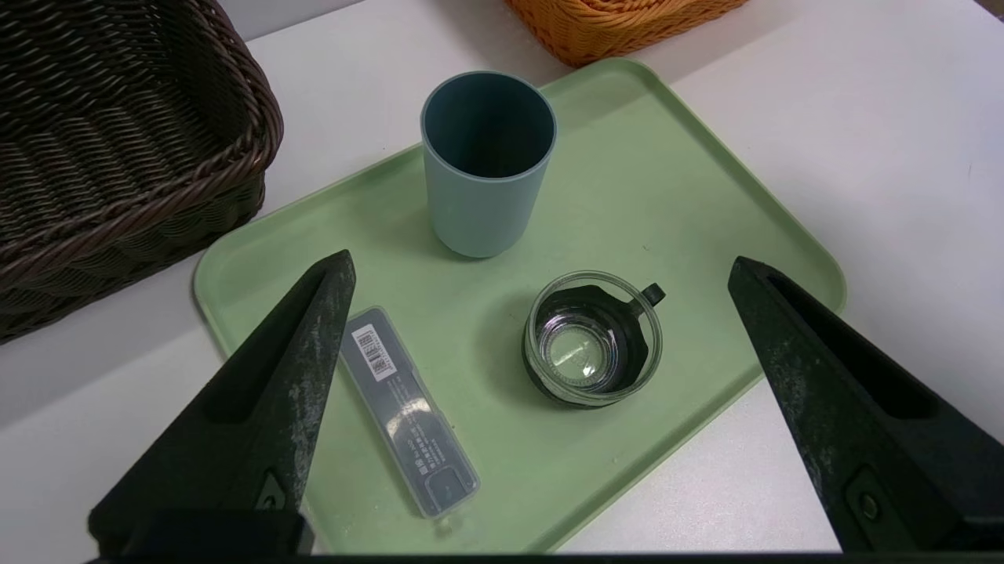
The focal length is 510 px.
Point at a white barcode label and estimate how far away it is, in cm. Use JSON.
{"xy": [367, 339], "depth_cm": 30.1}
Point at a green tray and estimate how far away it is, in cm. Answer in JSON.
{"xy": [653, 208], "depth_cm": 37.9}
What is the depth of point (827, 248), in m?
0.382
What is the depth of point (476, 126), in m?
0.307
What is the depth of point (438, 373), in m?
0.313
